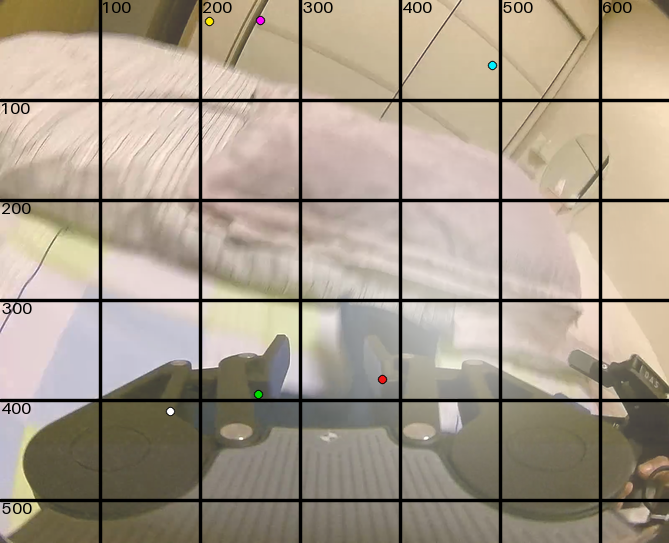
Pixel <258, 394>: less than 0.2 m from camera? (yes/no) Yes.
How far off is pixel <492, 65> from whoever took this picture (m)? 1.46
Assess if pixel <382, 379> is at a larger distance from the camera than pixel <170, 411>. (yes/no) Yes.
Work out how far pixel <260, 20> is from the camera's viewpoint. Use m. 1.32
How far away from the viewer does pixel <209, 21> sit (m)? 1.28
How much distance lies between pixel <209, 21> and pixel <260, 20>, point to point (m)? 0.32
